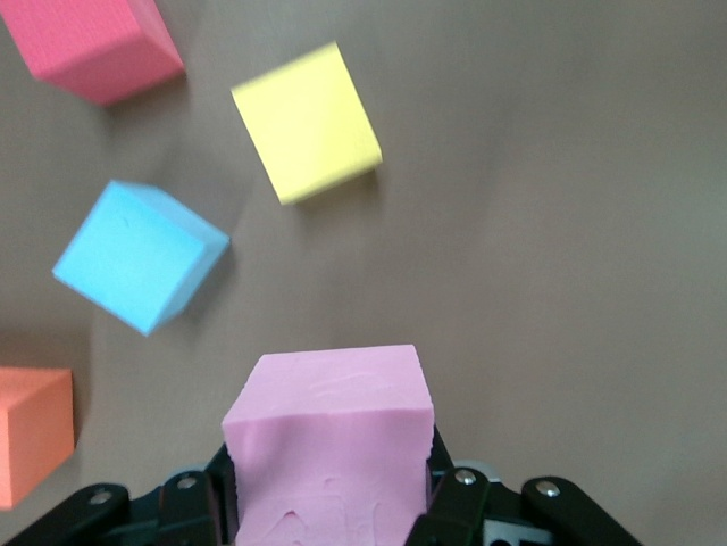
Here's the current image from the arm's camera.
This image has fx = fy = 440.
Operator: Would you say the pink cube at column 329, row 429 or the blue cube at column 142, row 253 is farther from the camera?
Robot: the blue cube
Operator: How wide should I open the fingers to get around the yellow matte foam cube at column 301, row 110? [meters]
Robot: 0.059 m
Operator: What's the z-distance of the yellow matte foam cube at column 301, row 110 from the camera? [meters]
Robot: 0.228 m
